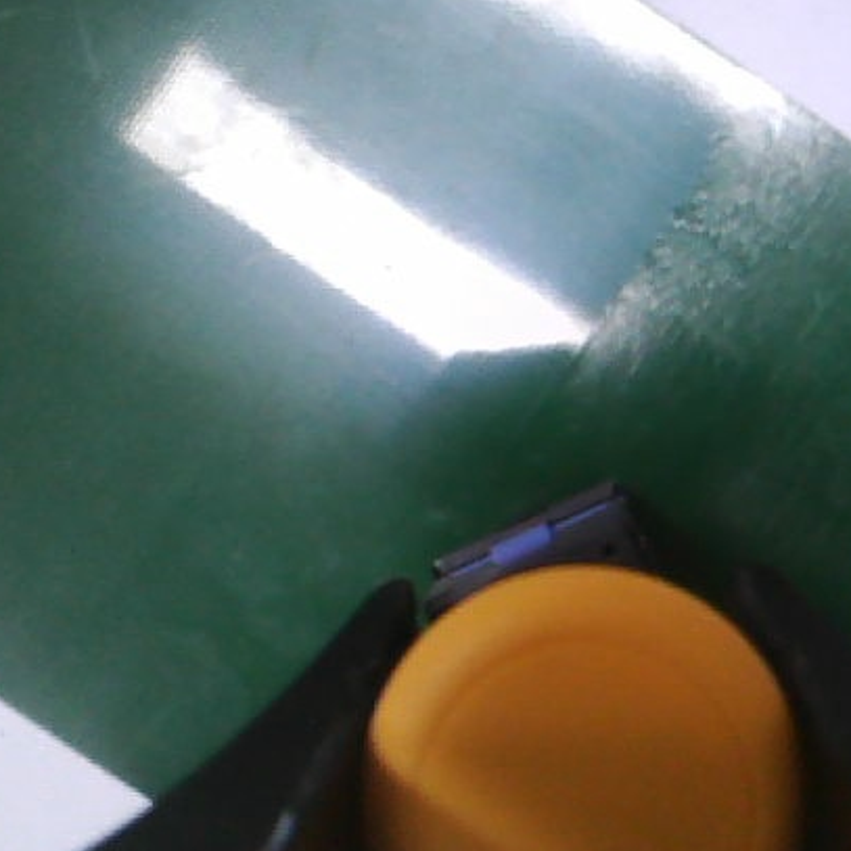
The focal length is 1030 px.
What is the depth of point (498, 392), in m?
0.160
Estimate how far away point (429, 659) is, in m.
0.086
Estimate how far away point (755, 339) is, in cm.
16.0
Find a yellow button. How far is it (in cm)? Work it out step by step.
Location: (584, 739)
Opposite edges: (371, 732), (795, 732)
Apparent size = 795 − 371 = 424 px
True size ≈ 3.4 cm
Depth = focal length × true size / apparent size = 1030 × 3.4 / 424 = 8.3 cm
